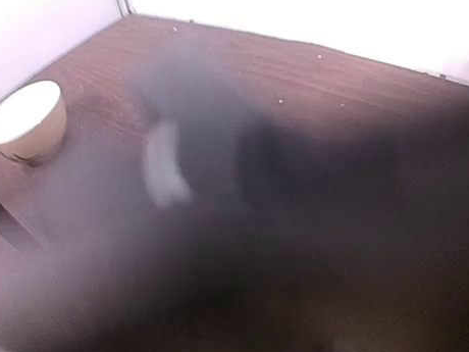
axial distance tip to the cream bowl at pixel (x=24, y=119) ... 27.8 cm.
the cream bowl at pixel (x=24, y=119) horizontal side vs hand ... Left.
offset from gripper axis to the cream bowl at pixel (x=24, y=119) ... Left 34.7 cm and down 5.3 cm.
